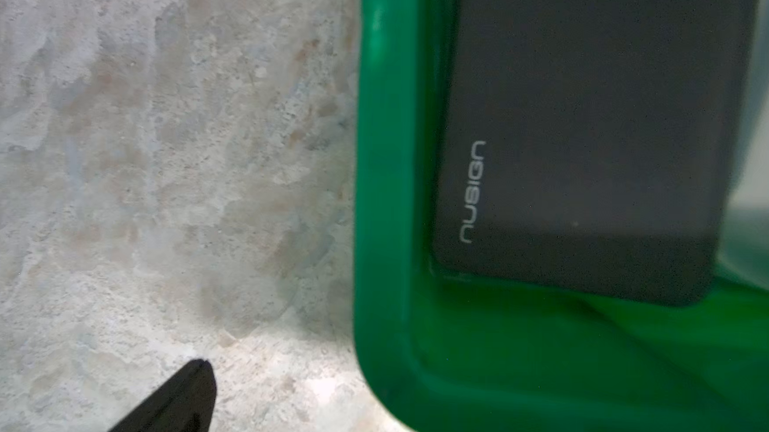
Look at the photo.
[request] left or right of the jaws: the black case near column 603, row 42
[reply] right
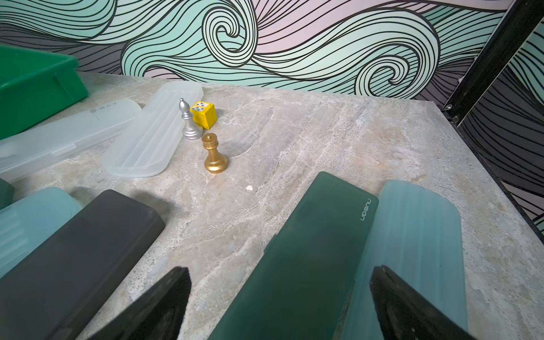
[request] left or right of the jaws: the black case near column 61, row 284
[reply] left
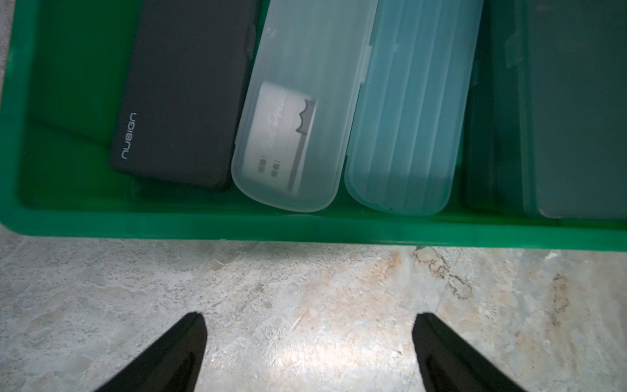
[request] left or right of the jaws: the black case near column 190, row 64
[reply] left
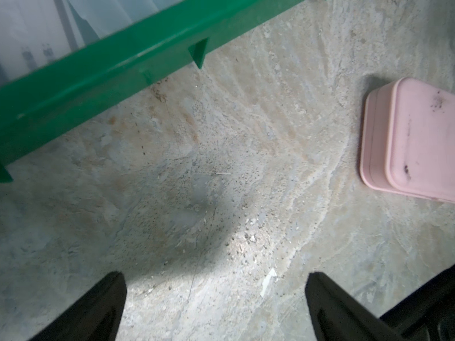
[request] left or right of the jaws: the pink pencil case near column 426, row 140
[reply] right
